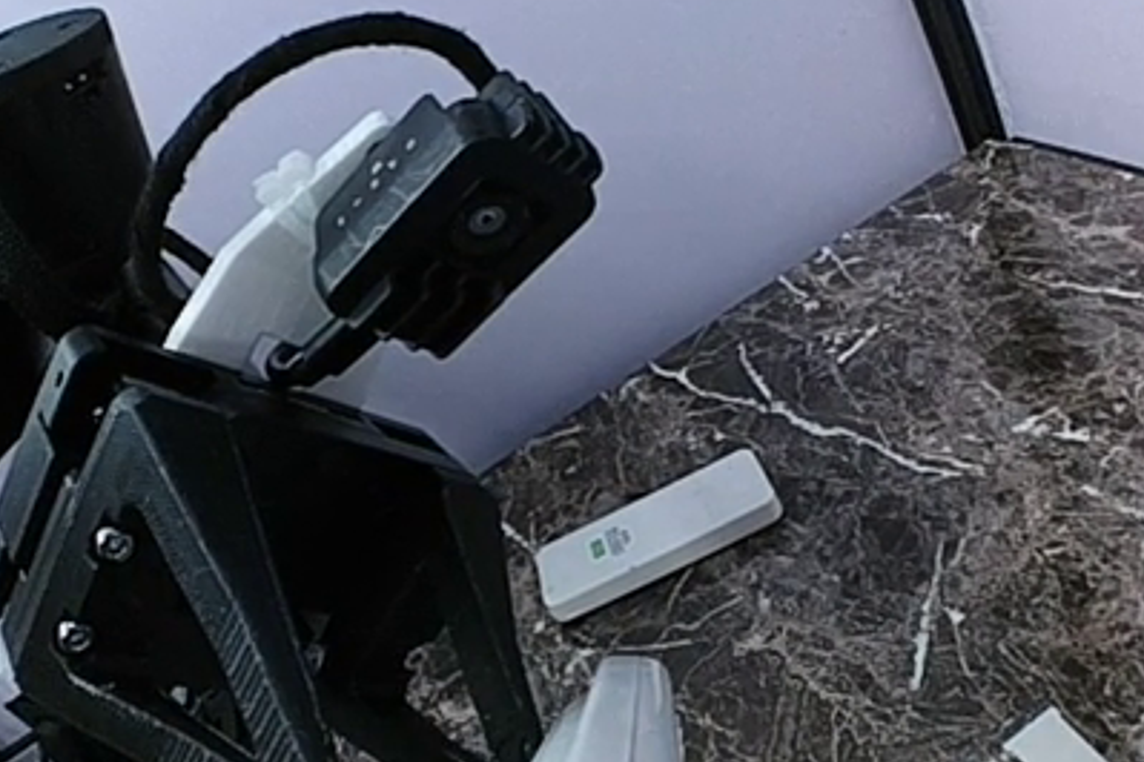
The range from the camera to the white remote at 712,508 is 20.5 inches.
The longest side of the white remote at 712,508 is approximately 5.3 inches.
